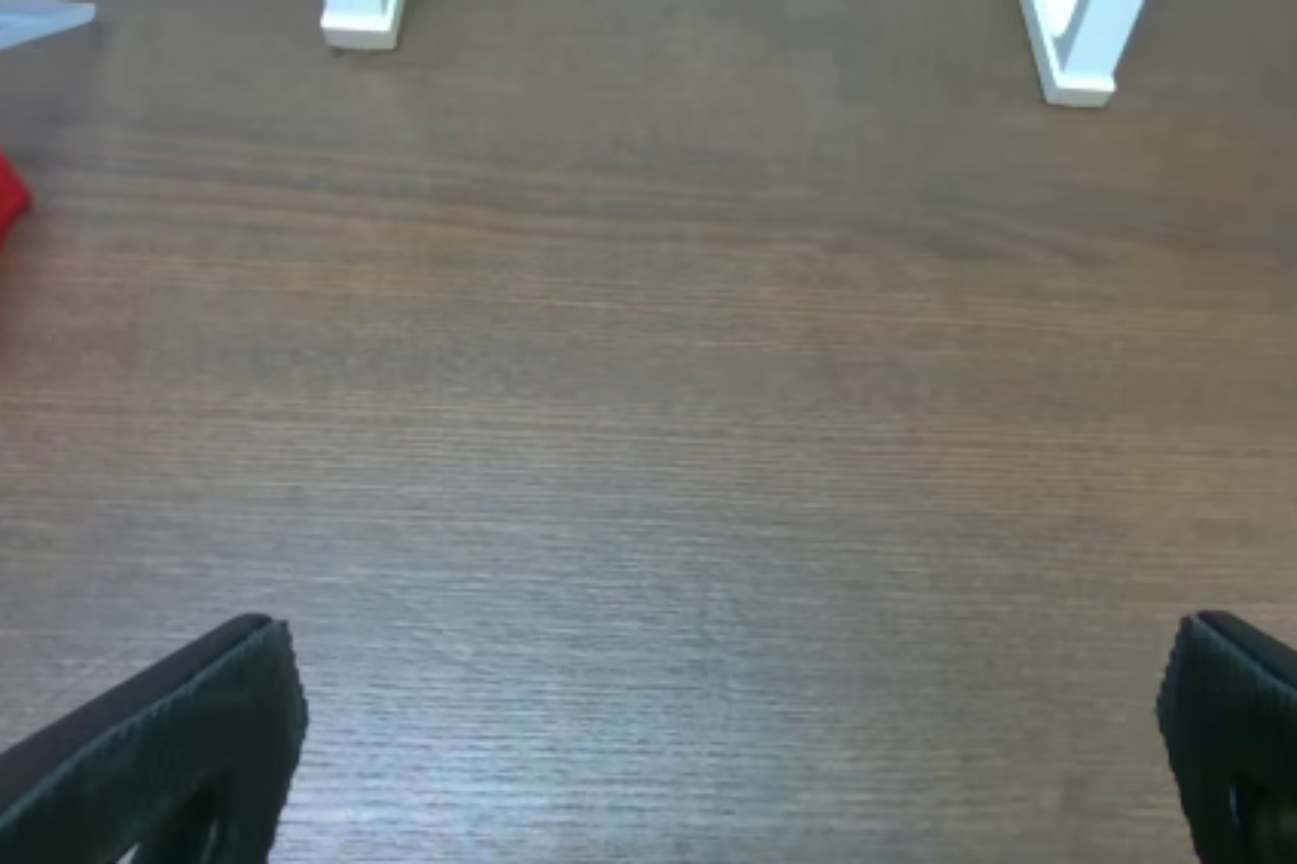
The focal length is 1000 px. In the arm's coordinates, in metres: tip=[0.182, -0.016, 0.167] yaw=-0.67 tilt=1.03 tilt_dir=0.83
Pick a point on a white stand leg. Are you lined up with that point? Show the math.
White stand leg: pixel (1078, 13)
Where the gripper would land if lowered straight down: (645, 794)
Error right in the image ≈ 0.146 m
Error up in the image ≈ 0.273 m
Image right, in the arm's axes = (cos(yaw), sin(yaw)) = (cos(-0.67), sin(-0.67)) = (0.784, -0.621)
Image up, in the arm's axes = (-sin(yaw), cos(yaw)) = (0.621, 0.784)
Move = error right × image right + error up × image up = 0.146 × (0.784, -0.621) + 0.273 × (0.621, 0.784) = (0.284, 0.123) m
Goal = tip + move = (0.182, -0.016) + (0.284, 0.123) = (0.466, 0.107) m
Length of the move = √(0.284² + 0.123²) = 0.309 m
Lined up (within 0.02 m)? 0.309 ≥ 0.02, so no
